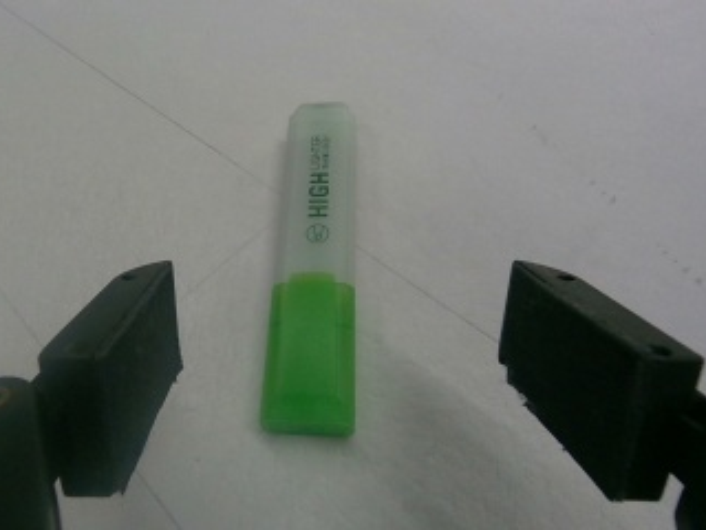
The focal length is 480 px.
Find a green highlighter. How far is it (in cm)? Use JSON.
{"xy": [309, 389], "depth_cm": 11.8}
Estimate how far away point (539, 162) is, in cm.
17.3
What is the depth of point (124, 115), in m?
0.21
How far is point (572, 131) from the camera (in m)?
0.18
